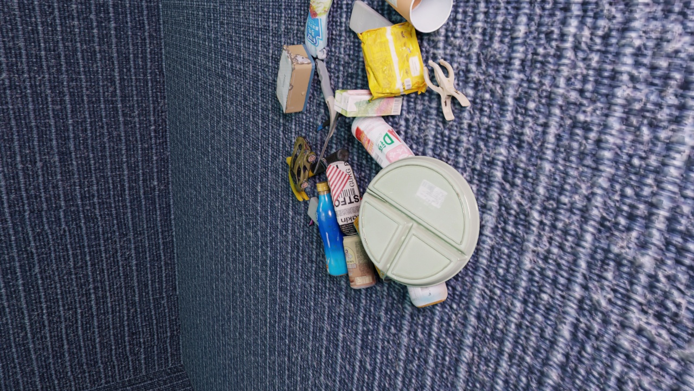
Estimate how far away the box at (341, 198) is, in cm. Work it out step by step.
Opposite edges: (337, 161), (355, 234)
Actual size ≈ 16.7 cm
Size in the image = √((355 - 337)² + (234 - 161)²) = 75 px
Focal length ≈ 500 px
Distance from the camera = focal length · actual size / size in the image = 500 · 16.7 / 75 = 111.3 cm
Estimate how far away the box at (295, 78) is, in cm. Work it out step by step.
Opposite edges: (300, 44), (289, 113)
Actual size ≈ 17.5 cm
Size in the image = √((300 - 289)² + (113 - 44)²) = 70 px
Distance from the camera = focal length · actual size / size in the image = 500 · 17.5 / 70 = 125.0 cm
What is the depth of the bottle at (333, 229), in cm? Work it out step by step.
Opposite edges: (320, 182), (339, 275)
Actual size ≈ 22.1 cm
Size in the image = √((339 - 320)² + (275 - 182)²) = 95 px
Distance from the camera = focal length · actual size / size in the image = 500 · 22.1 / 95 = 116.3 cm
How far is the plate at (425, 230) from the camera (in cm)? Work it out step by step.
Opposite edges: (418, 156), (418, 287)
Actual size ≈ 22.6 cm
Size in the image = 287 - 156 = 131 px
Distance from the camera = focal length · actual size / size in the image = 500 · 22.6 / 131 = 86.3 cm
